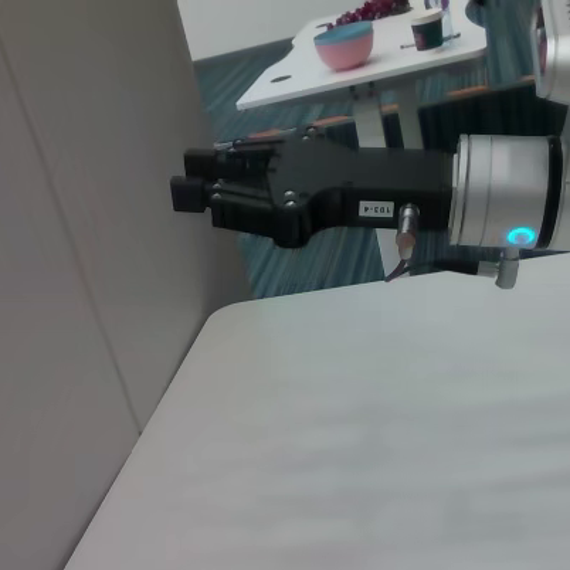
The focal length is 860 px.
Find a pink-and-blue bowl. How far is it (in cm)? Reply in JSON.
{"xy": [342, 47], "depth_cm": 180.2}
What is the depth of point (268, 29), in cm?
462.8
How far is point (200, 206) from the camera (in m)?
0.42
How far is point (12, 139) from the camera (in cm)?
55.1
